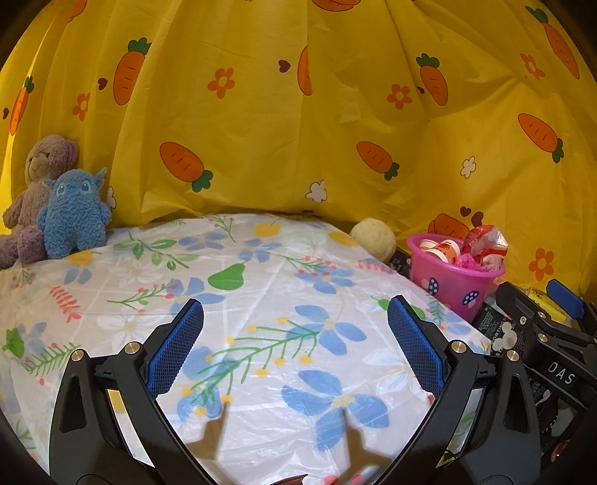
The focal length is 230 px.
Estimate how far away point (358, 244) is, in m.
0.547
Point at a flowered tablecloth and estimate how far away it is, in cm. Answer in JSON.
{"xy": [261, 299], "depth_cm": 32.1}
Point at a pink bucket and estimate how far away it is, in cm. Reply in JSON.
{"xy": [448, 283], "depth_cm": 33.1}
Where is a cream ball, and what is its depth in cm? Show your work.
Pixel: (373, 236)
Edge pixels: (358, 222), (394, 253)
Span in the image = √((394 - 358)² + (253 - 222)²) = 48 px
Physical span ≈ 13.3 cm
Depth = focal length · physical span / span in the image = 230 · 13.3 / 48 = 63.7 cm
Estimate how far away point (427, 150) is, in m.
0.627
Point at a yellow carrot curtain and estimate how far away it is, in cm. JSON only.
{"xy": [299, 130], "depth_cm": 47.0}
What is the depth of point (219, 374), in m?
0.193
